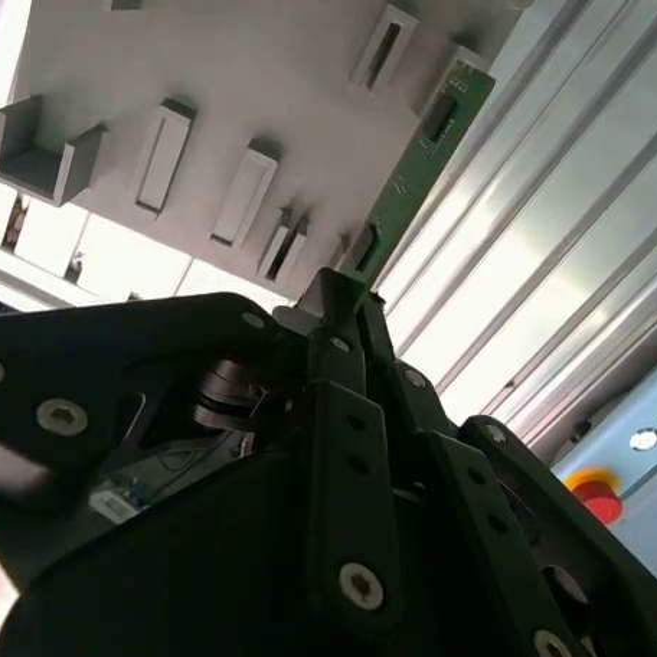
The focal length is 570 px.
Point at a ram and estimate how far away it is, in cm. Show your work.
Position in the image: (427, 153)
Opposite edges: (351, 275), (477, 68)
Apparent span = √((477 − 351)² + (275 − 68)²) = 242 px
Actual span ≈ 6.3 cm
Depth = focal length × actual span ÷ apparent span = 570 × 6.3 ÷ 242 = 14.8 cm
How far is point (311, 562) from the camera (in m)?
0.063
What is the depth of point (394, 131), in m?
0.288
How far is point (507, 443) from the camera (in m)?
0.120
